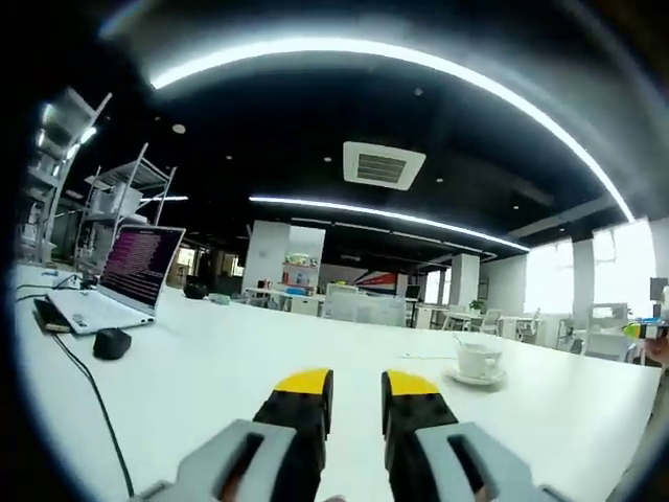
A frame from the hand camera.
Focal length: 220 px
- how far away is pixel 314,393 from the camera in this shot
Roughly is fine. Reply in plain English.
- That's 0.09 m.
- Checking: how far is pixel 480,260 from my camera right now? Roughly is fine. Reply in plain English.
- It's 6.11 m away.
- How far away does the long white worktop at pixel 262,365 sit from the point where this was shot? Roughly is fine. Reply in plain English.
- It's about 0.35 m away.
- Estimate the extra distance from the camera to pixel 280,314 compared with pixel 345,385. Roughly is fine. Reply in plain English.
- Around 0.67 m, I think.
